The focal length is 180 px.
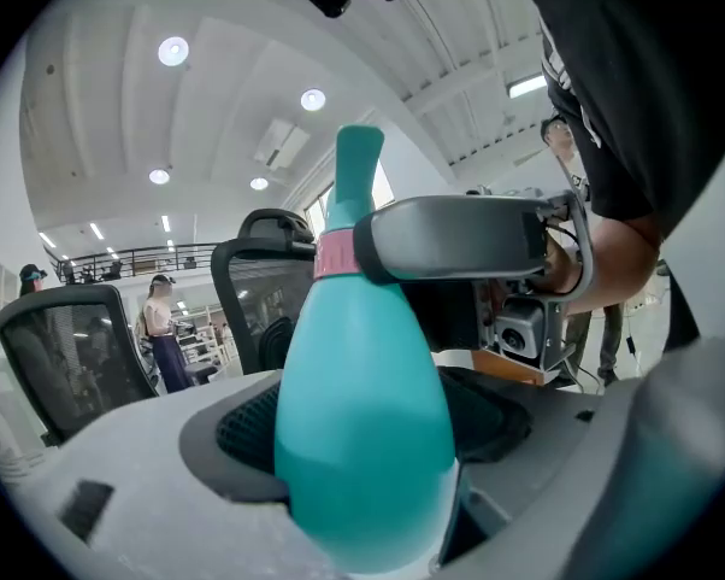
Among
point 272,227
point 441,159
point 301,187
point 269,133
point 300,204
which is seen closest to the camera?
point 272,227

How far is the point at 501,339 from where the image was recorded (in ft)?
0.37

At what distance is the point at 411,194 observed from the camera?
343.3cm

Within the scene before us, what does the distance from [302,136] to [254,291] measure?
5.23 metres

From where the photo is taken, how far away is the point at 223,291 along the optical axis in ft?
1.26

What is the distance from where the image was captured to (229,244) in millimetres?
393

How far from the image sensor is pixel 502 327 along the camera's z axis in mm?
108

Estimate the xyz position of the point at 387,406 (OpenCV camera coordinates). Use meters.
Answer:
(0.010, 0.048, 0.067)

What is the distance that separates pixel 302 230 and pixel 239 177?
569.5 cm

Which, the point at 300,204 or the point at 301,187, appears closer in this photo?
the point at 301,187

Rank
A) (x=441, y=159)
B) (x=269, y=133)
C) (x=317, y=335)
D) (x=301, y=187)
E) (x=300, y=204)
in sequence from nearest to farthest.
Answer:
(x=317, y=335)
(x=441, y=159)
(x=269, y=133)
(x=301, y=187)
(x=300, y=204)

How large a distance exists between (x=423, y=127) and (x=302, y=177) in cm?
431.8

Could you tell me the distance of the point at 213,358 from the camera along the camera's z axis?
401.3 centimetres

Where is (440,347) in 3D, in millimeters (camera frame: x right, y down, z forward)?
(58, 44, 127)

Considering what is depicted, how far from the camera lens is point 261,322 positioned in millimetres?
492

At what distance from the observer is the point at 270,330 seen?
1.708ft

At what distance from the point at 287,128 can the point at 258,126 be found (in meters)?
0.70

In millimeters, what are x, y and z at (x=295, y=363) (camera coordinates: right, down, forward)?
(-32, 35, 81)

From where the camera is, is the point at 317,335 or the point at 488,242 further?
the point at 317,335

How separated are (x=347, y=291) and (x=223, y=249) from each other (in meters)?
0.46

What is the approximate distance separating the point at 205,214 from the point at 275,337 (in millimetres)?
5908

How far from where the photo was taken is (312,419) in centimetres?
6.7
